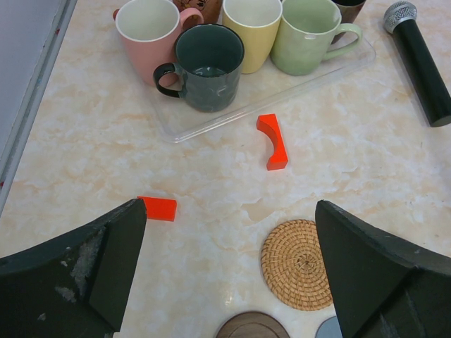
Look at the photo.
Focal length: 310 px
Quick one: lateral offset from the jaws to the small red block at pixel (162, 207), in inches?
left 3.3
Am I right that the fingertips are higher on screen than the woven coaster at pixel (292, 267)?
yes
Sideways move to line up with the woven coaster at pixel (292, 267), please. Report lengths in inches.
right 3.0
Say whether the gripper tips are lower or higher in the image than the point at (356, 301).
higher
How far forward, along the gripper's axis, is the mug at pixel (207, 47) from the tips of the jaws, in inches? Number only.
12.9
